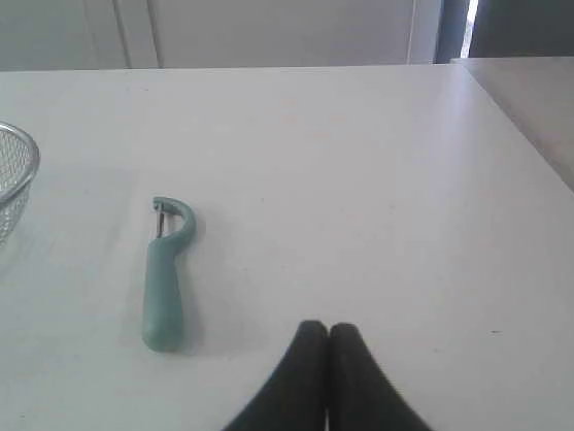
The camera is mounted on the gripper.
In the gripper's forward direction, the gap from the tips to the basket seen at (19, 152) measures 30.3 cm.
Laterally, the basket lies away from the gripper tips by 24.2 cm to the left.
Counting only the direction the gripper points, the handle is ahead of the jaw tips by 17.1 cm.
